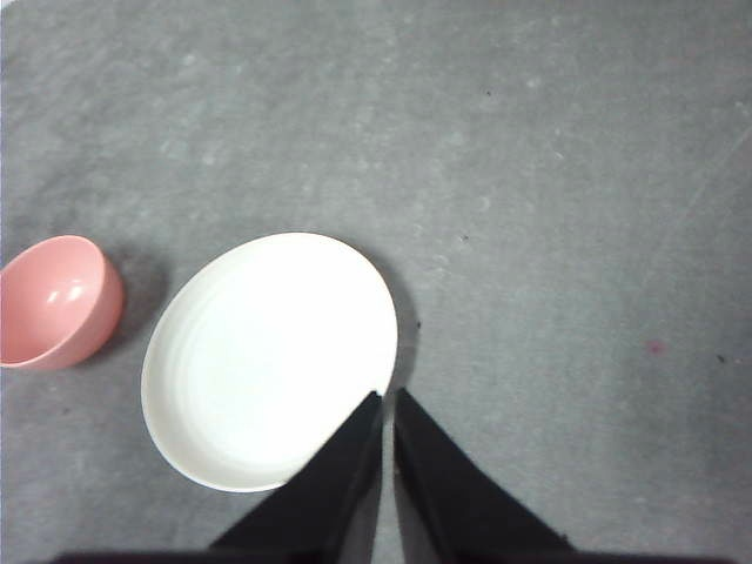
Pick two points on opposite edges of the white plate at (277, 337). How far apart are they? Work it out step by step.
Physical span ≈ 19.9 cm
Edges: (160, 451), (368, 262)
Span in pixels = √((368 − 160)² + (451 − 262)²) = 281 px
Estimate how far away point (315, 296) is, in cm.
42.7
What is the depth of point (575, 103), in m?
0.468
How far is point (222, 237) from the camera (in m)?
0.495
